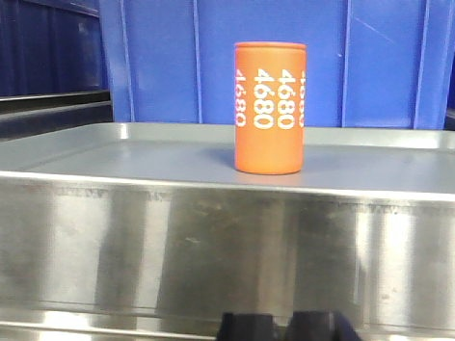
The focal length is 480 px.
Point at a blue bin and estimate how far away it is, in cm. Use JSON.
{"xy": [379, 67], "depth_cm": 43.7}
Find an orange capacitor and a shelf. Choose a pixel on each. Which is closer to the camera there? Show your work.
Orange capacitor: pixel (270, 107), depth ≈ 29.0 cm
Shelf: pixel (287, 246), depth ≈ 21.7 cm
Comparison: 21.7 < 29.0
Closer: shelf
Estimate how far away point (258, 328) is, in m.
0.104
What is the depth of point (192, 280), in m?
0.222
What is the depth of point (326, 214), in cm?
21.2
